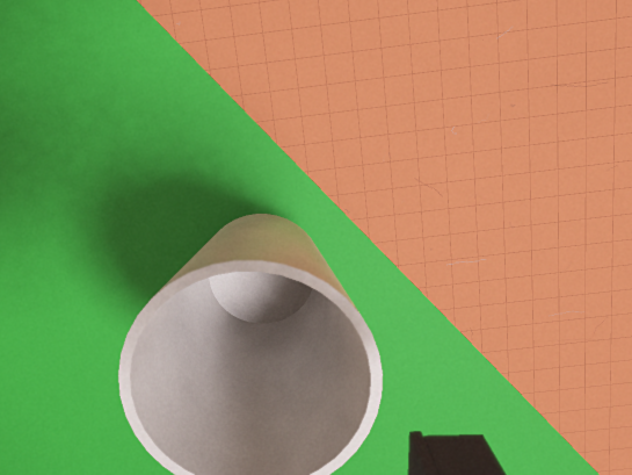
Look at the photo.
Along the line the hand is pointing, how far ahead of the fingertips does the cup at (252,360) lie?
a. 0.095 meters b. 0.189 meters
a.
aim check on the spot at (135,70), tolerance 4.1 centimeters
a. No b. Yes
a.
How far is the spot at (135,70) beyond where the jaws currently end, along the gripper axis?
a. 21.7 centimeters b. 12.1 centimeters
b.
